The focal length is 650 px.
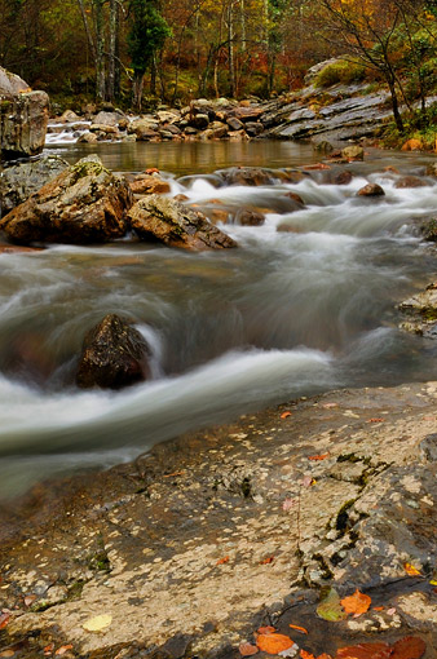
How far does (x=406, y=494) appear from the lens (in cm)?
278

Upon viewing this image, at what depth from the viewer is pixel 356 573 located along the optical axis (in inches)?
94.7

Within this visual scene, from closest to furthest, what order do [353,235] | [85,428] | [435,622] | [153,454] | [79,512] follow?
[435,622]
[79,512]
[153,454]
[85,428]
[353,235]

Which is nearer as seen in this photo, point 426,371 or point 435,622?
point 435,622

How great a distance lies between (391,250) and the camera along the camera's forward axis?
9.38 m

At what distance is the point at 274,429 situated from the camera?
163 inches

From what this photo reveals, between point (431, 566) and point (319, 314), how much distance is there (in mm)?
4641

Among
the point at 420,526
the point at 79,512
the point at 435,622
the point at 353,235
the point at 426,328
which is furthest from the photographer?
the point at 353,235

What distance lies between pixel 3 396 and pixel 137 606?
360 cm

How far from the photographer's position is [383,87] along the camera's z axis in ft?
80.4

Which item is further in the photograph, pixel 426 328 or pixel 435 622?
pixel 426 328

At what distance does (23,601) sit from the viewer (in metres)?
2.69

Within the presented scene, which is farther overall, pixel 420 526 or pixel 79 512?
pixel 79 512

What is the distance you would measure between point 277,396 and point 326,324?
72.9 inches

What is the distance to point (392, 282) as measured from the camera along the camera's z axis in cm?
780

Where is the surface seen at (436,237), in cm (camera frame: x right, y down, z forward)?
(301, -129, 936)

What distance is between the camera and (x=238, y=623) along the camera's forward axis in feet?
7.23

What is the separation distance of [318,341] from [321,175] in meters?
8.96

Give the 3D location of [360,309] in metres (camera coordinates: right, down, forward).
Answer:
(1.47, -0.21, 6.97)

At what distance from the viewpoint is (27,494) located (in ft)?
12.3

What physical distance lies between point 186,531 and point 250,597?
76 centimetres

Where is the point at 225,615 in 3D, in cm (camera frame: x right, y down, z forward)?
(2, 100, 226)

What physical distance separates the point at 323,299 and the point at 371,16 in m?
14.7
